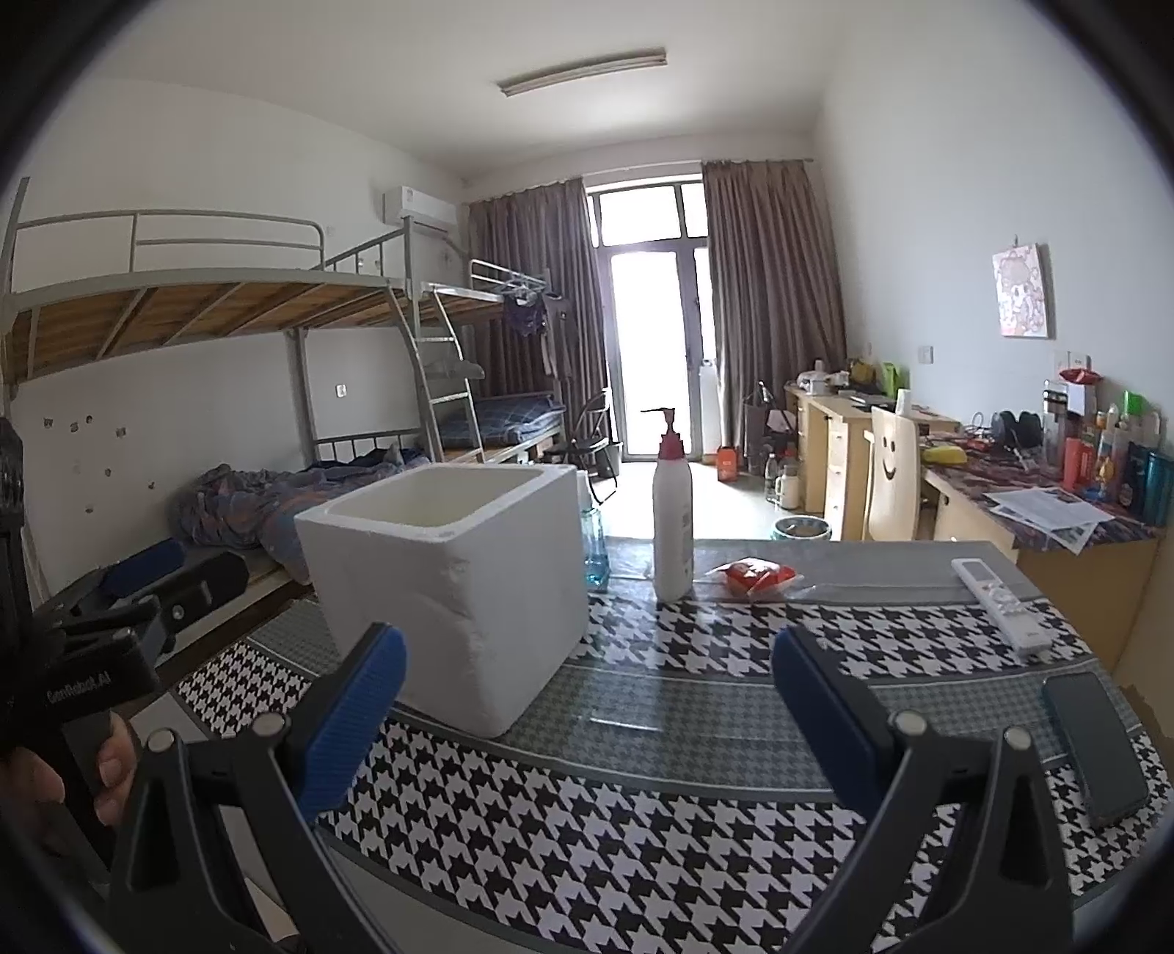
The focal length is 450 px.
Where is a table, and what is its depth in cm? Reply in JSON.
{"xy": [661, 793], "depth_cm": 23.6}
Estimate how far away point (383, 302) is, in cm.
213.2
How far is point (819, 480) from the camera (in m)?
2.45
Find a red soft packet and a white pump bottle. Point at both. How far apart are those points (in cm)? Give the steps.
Red soft packet: pixel (756, 577), depth ~ 44.3 cm
White pump bottle: pixel (673, 529), depth ~ 43.7 cm
Gap in the image plane ~ 10.5 cm
Depth gap = 44.3 - 43.7 = 0.6 cm
Straight-line distance = sqrt(gap in the image plane**2 + depth gap**2) = sqrt(10.5**2 + 0.6**2) = 10.5 cm
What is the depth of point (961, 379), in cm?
136.7
